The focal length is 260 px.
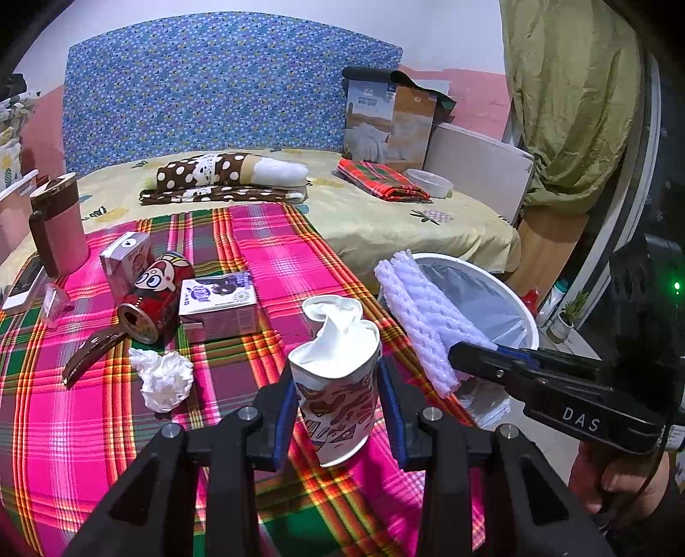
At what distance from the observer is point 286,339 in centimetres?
23.6

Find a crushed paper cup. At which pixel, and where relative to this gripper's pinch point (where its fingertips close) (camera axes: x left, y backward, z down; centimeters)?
[336,386], offset (0.1, 3.3, 0.0)

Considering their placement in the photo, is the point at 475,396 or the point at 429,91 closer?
the point at 475,396

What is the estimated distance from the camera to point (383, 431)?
0.595 feet

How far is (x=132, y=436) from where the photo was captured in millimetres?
130

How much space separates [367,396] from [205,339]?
16.7 centimetres

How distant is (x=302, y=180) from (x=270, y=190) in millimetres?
94

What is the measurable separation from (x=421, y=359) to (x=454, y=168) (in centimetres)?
134.9

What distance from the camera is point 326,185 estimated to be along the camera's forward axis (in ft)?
2.912

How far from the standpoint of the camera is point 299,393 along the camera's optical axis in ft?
0.342

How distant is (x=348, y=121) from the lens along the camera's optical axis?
124.3 centimetres

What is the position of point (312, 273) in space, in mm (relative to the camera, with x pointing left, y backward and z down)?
(32, -327, -28)

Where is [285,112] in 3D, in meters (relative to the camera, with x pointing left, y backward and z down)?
(0.284, -1.138, -0.974)

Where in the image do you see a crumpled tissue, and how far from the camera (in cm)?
(165, 379), 14.3 cm

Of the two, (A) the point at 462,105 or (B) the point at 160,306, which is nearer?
(B) the point at 160,306

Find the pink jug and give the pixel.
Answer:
(58,227)

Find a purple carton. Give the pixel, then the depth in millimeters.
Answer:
(218, 306), 205 millimeters

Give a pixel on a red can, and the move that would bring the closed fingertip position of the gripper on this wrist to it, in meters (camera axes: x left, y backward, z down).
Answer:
(152, 294), offset (0.160, -0.056, -0.036)

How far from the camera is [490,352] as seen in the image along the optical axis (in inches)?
5.38

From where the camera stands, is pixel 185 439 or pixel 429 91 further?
pixel 429 91

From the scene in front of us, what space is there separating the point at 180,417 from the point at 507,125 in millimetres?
1474

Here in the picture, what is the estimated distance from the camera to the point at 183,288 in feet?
0.698
